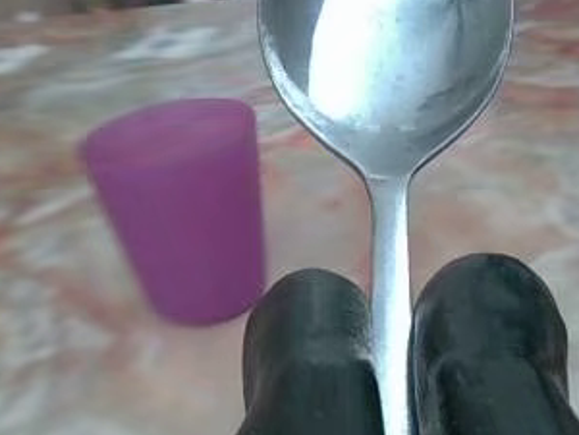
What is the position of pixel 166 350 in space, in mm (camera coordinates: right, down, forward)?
(-45, 50, 288)

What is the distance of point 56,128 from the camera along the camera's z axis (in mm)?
549

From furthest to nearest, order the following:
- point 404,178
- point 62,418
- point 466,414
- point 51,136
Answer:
point 51,136
point 62,418
point 404,178
point 466,414

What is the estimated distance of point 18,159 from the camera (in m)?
0.51

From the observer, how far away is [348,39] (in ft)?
0.40

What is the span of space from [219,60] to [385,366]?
0.56m

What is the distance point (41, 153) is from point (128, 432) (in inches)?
11.70

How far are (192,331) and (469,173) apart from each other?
163mm

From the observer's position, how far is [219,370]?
271 millimetres

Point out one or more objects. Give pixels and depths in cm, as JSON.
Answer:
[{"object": "purple cup", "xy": [176, 205], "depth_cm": 27.1}]

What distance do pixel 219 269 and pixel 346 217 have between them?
0.09 meters

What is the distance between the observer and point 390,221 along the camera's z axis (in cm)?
11.3

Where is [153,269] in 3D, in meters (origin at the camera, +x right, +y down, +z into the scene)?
(-0.049, 0.019, 0.287)

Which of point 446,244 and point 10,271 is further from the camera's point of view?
point 10,271

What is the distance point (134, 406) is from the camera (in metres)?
0.26

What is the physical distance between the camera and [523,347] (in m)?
0.08

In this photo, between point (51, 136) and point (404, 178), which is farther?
point (51, 136)

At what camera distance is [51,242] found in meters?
0.39
